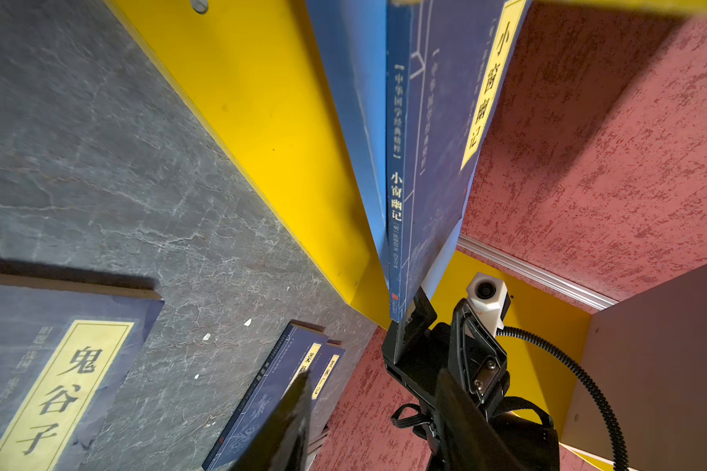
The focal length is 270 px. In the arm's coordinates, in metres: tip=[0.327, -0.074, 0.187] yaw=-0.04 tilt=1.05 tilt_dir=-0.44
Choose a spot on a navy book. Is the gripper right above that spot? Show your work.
Navy book: at (75, 330)
Going straight down, the gripper lands at: (115, 204)
Gap right in the picture ≈ -0.055 m
Gap up in the picture ≈ -0.044 m
Picture right, in the arm's axes = (cos(yaw), sin(yaw)) = (cos(-0.04), sin(-0.04)) = (0.999, -0.040)
Picture up, in the arm's axes = (-sin(yaw), cos(yaw)) = (0.040, 0.999)
Move = gap right × picture right + gap up × picture up = -0.055 × (0.999, -0.040) + (-0.044) × (0.040, 0.999) = (-0.057, -0.042) m
Goal = tip + move = (0.327, -0.074) + (-0.057, -0.042) = (0.270, -0.116) m
Distance to move = √((-0.057)² + (-0.042)²) = 0.071 m
Lined up (within 0.02 m)? 0.071 ≥ 0.02, so no
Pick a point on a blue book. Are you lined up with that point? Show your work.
Blue book: at (295, 356)
Going straight down, the gripper lands at: (115, 204)
Gap right in the picture ≈ 0.047 m
Gap up in the picture ≈ -0.316 m
Picture right, in the arm's axes = (cos(yaw), sin(yaw)) = (cos(-0.04), sin(-0.04)) = (0.999, -0.040)
Picture up, in the arm's axes = (-sin(yaw), cos(yaw)) = (0.040, 0.999)
Move = gap right × picture right + gap up × picture up = 0.047 × (0.999, -0.040) + (-0.316) × (0.040, 0.999) = (0.034, -0.318) m
Goal = tip + move = (0.327, -0.074) + (0.034, -0.318) = (0.361, -0.392) m
Distance to move = √(0.034² + (-0.318)²) = 0.320 m
Lined up (within 0.02 m)? 0.320 ≥ 0.02, so no
